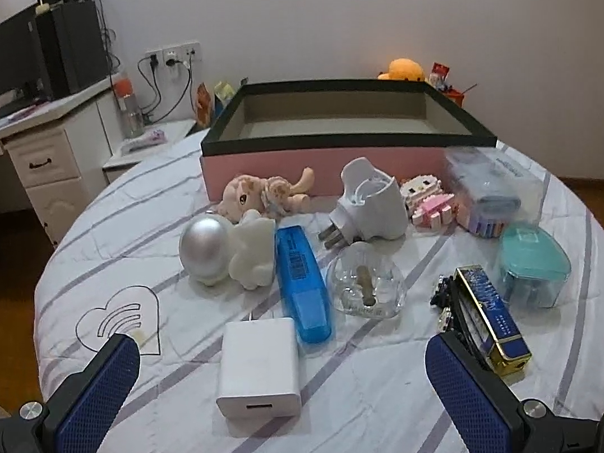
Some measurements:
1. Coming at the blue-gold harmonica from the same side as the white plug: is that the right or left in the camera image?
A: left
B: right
A
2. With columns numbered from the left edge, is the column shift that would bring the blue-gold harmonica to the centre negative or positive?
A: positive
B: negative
B
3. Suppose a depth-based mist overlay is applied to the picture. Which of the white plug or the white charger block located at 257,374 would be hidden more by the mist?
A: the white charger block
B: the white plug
B
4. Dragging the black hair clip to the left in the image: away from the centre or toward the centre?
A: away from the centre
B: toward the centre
B
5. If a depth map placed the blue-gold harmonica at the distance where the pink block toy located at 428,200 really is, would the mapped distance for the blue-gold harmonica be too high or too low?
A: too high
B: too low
A
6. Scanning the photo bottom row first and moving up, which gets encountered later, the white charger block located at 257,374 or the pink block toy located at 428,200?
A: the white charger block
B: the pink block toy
B
